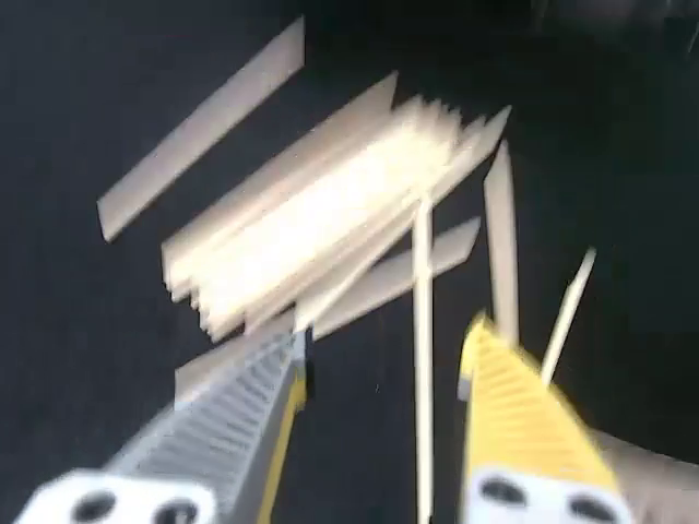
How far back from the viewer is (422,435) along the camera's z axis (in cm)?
28.4

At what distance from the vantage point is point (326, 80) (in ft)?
1.320

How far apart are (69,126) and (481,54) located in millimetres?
333

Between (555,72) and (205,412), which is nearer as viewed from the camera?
(205,412)

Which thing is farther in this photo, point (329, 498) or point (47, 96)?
point (47, 96)

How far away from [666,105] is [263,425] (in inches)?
16.70

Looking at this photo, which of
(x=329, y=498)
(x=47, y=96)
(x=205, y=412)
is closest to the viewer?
(x=205, y=412)

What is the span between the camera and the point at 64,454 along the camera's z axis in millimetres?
281

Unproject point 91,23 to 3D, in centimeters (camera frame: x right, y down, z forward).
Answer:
(-22.3, -20.6, 42.8)

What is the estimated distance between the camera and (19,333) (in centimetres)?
30.7

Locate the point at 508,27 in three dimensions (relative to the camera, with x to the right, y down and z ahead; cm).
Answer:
(13.4, -19.7, 41.7)

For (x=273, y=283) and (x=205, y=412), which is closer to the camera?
(x=205, y=412)

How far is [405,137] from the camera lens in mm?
375

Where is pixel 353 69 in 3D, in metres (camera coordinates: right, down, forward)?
(0.004, -0.158, 0.406)

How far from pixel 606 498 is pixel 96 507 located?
7.5 cm

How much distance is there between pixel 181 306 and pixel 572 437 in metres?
0.277

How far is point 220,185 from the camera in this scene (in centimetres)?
36.1

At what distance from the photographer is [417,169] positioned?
0.363 m

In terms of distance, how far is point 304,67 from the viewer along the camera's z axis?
40.8cm

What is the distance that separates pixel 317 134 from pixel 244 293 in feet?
0.450

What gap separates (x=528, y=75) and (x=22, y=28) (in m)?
0.431

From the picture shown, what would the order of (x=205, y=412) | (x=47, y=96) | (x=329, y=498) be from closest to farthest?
(x=205, y=412) → (x=329, y=498) → (x=47, y=96)

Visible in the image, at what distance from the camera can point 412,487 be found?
0.912ft
